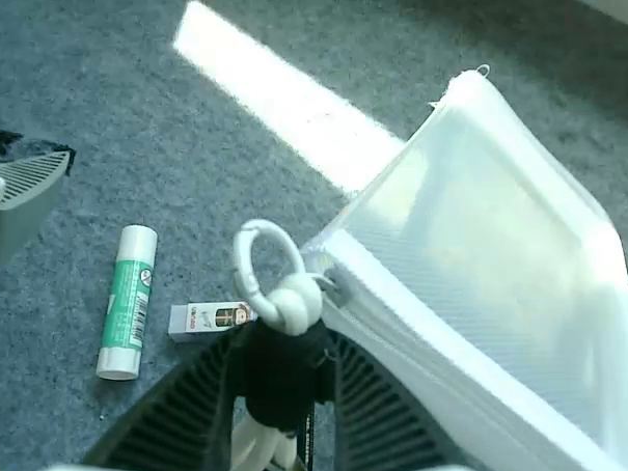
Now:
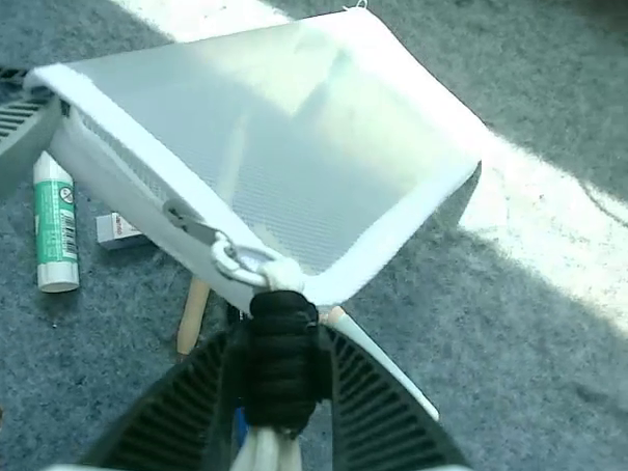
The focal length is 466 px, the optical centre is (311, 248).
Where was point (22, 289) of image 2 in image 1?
[77, 370]
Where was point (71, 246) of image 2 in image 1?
[139, 332]
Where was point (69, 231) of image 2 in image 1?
[140, 316]
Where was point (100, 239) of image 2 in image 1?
[170, 329]
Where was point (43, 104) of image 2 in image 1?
moved
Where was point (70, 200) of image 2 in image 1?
[148, 283]
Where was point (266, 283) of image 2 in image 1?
moved
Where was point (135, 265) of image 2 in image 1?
hidden
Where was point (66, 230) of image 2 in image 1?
[138, 315]
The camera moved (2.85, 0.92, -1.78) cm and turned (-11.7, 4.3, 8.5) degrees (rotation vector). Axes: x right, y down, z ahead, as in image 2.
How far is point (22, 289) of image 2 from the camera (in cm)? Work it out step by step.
In image 1: (77, 370)
Lens distortion: small
With the camera's turn undone = (77, 370) rotated by (11.7, -4.3, -8.5) degrees = (56, 311)
Disparity in x = 56 - 22 = 34 px
Pixels from centre = 56 - 311 = -255 px
Depth = (focal length × move right - pixels from centre × move ahead) / disparity = (466 × 2.85 - (-255) × (-1.78)) / 34 = (1328.1 - 453.9) / 34 = 874.2 / 34 = 25.7 cm
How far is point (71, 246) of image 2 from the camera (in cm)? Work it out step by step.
In image 1: (139, 332)
Lens distortion: small
With the camera's turn undone = (139, 332) rotated by (11.7, -4.3, -8.5) degrees = (110, 265)
Disparity in x = 110 - 71 = 39 px
Pixels from centre = 110 - 311 = -201 px
Depth = (focal length × move right - pixels from centre × move ahead) / disparity = (466 × 2.85 - (-201) × (-1.78)) / 39 = (1328.1 - 357.78) / 39 = 970.32 / 39 = 24.9 cm
